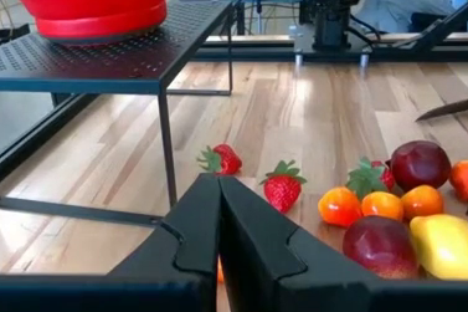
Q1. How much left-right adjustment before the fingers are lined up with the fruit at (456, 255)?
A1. right 6.8 in

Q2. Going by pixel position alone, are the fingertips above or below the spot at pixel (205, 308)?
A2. above

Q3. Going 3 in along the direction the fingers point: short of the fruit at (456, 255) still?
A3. yep

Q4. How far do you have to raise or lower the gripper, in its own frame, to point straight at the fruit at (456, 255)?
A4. down 4.5 in

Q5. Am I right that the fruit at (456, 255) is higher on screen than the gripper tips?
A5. nope

